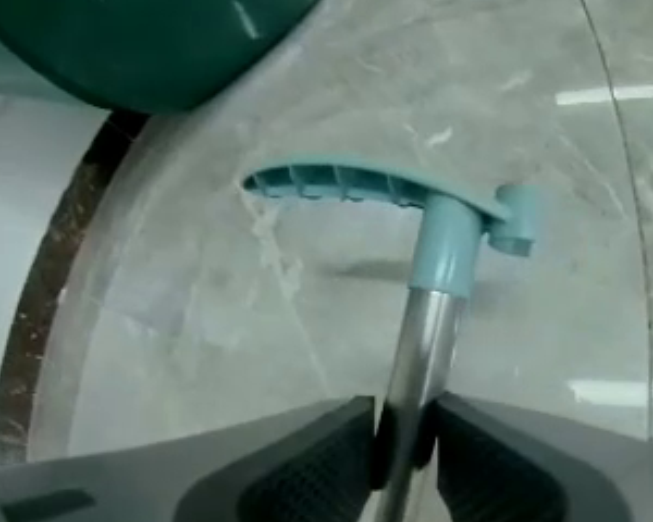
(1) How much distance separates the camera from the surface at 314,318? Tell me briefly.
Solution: From where the picture was taken, the surface at 314,318 is about 9.8 in away.
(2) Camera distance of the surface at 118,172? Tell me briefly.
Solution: In this image, the depth of the surface at 118,172 is roughly 31.9 in.
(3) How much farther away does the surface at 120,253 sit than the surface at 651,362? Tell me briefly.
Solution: Relative to the surface at 651,362, the surface at 120,253 is further back by 17.5 in.
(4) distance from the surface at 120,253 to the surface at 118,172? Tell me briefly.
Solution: The estimated distance from the surface at 118,172 to the surface at 120,253 is 14.9 in.
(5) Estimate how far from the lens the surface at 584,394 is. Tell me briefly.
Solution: Measured from the camera, the surface at 584,394 is 5.0 in away.
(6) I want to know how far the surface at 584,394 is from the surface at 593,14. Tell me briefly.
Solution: The surface at 593,14 lies at a distance from the surface at 584,394 of about 13.2 in.
